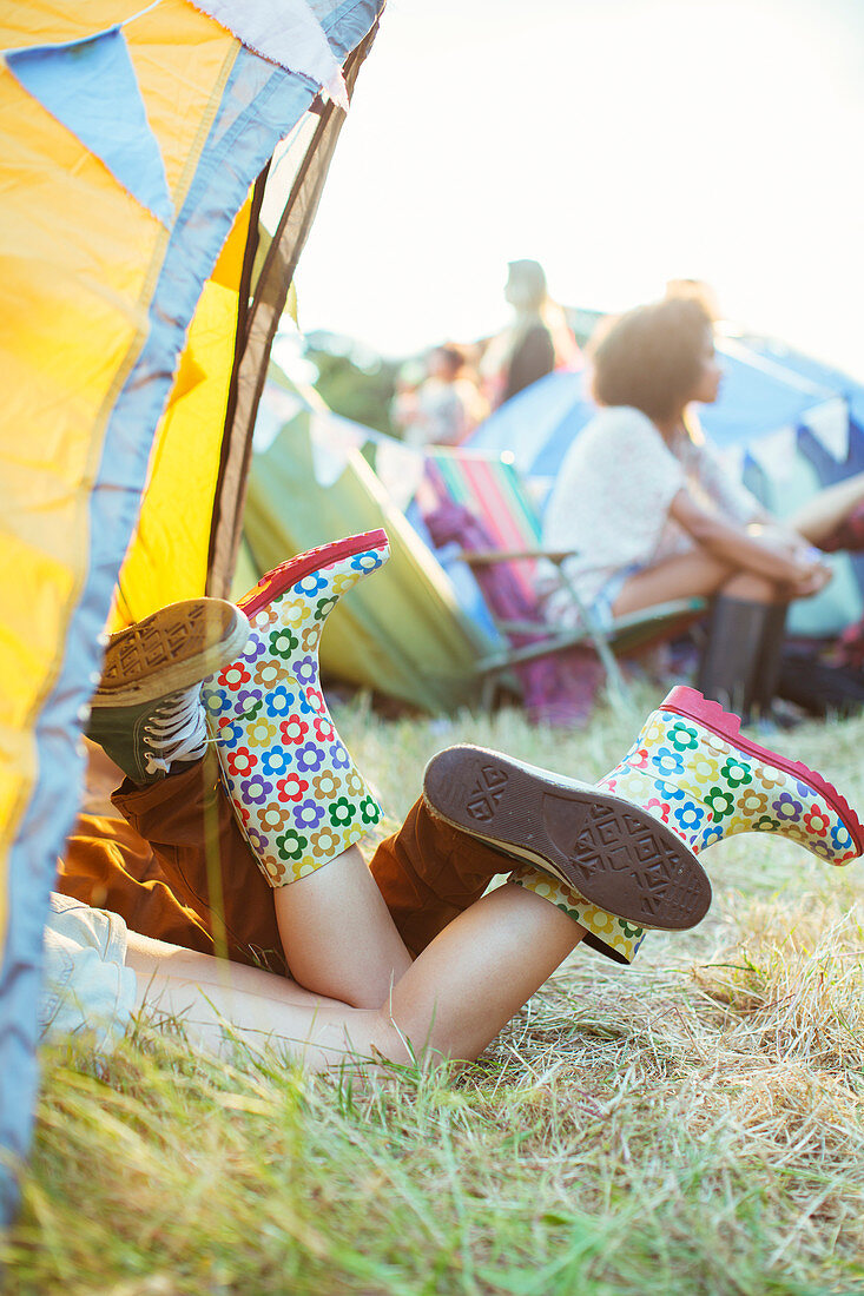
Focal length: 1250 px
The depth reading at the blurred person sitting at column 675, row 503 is two hundred seventy-eight centimetres.
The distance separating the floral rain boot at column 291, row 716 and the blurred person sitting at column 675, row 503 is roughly one hundred sixty-nine centimetres.
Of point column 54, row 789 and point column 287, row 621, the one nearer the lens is point column 54, row 789.
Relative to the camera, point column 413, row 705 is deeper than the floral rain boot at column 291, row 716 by one hundred sixty-four centimetres.
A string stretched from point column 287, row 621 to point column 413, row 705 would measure one hundred sixty-four centimetres.
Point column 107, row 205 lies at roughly one hundred fourteen centimetres from the camera.
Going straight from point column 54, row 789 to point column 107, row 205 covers fifty-four centimetres.
